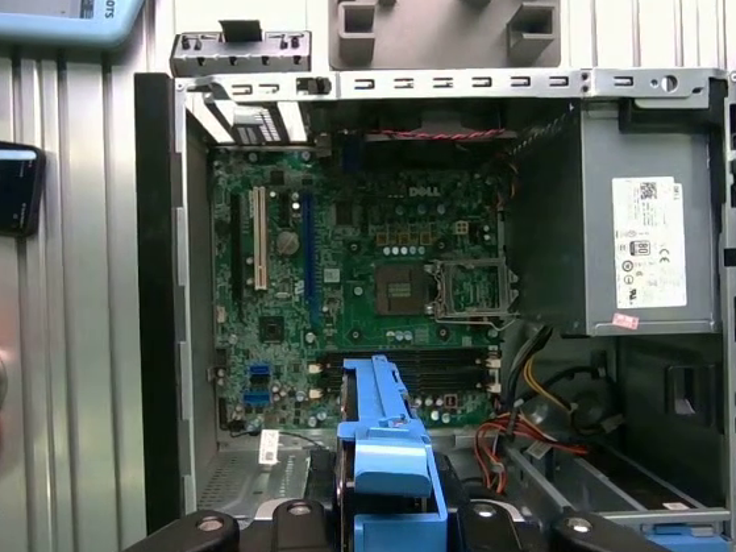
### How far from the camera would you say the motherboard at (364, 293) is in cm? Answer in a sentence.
The image puts the motherboard at (364, 293) at a depth of 44.8 cm.

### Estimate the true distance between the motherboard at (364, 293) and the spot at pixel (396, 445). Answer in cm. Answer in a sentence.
distance from the motherboard at (364, 293) to the spot at pixel (396, 445) is roughly 32.5 cm

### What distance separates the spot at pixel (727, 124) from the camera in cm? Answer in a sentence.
From where the picture was taken, the spot at pixel (727, 124) is about 30.7 cm away.

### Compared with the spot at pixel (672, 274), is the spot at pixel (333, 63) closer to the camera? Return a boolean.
false

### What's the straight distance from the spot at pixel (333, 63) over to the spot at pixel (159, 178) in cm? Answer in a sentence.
Going straight from the spot at pixel (333, 63) to the spot at pixel (159, 178) covers 23.4 cm.

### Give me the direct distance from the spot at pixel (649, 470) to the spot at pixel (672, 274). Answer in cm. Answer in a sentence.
In the real scene, the spot at pixel (649, 470) and the spot at pixel (672, 274) are separated by 19.5 cm, point to point.

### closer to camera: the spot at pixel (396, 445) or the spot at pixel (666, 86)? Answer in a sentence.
Of the spot at pixel (666, 86) and the spot at pixel (396, 445), the one nearer the lens is the spot at pixel (396, 445).

